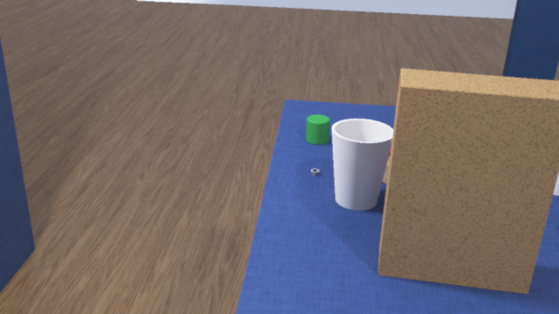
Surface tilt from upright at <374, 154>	7 degrees
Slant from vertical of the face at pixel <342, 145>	7 degrees
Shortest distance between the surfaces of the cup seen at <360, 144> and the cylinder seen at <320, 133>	124 millimeters
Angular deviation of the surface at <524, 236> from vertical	0 degrees
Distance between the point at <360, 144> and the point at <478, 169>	148 millimeters
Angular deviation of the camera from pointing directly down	65 degrees
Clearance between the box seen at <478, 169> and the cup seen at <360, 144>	60 millimeters
